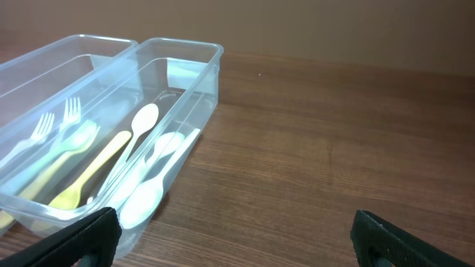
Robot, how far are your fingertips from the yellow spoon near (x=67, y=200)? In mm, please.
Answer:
I'd put it at 253mm.
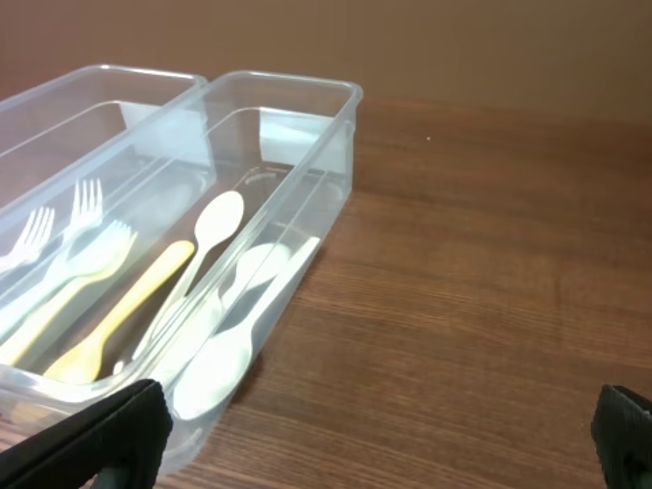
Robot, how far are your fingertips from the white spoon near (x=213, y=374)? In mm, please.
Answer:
I'd put it at 200mm.
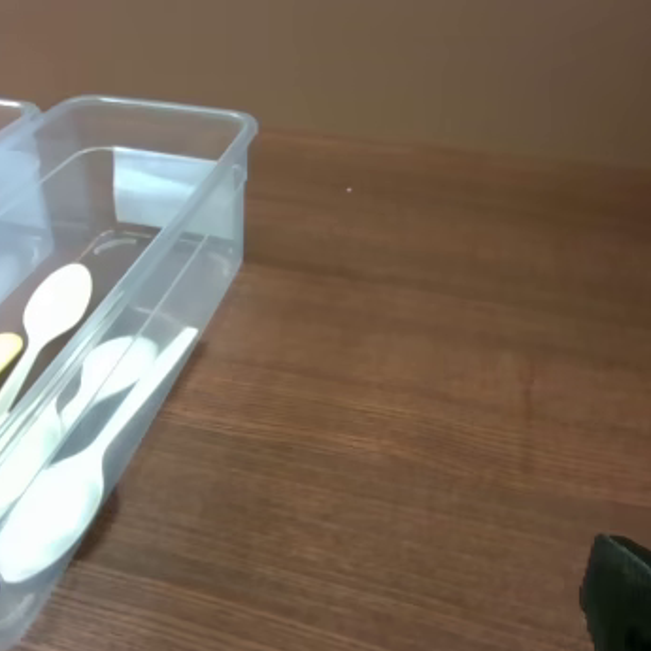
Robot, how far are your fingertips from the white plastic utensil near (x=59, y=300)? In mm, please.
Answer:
I'd put it at 315mm.
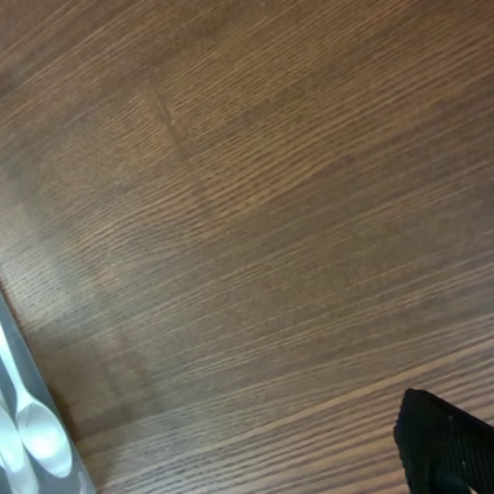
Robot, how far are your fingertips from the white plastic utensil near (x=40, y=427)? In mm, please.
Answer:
I'd put it at 257mm.
